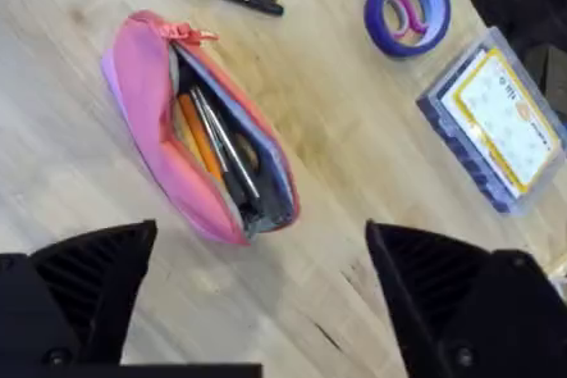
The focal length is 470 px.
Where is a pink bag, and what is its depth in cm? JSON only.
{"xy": [155, 51], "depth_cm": 36.7}
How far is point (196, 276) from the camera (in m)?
0.46
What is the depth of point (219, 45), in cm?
47.2
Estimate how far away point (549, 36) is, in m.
1.82
